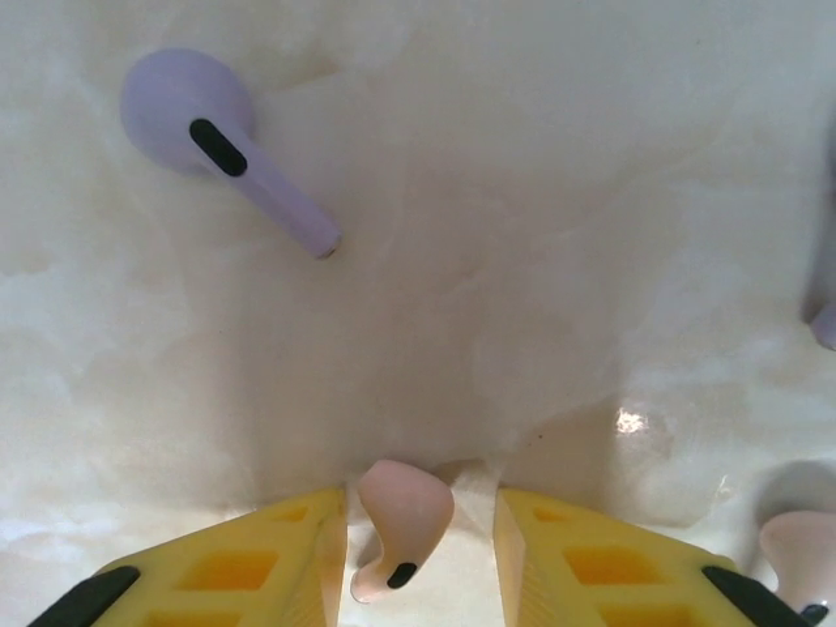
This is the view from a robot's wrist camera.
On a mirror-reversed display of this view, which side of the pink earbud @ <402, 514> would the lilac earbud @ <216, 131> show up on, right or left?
right
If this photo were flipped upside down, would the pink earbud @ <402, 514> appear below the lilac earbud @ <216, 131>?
no
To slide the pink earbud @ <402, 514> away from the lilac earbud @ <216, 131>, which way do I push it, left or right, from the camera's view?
right
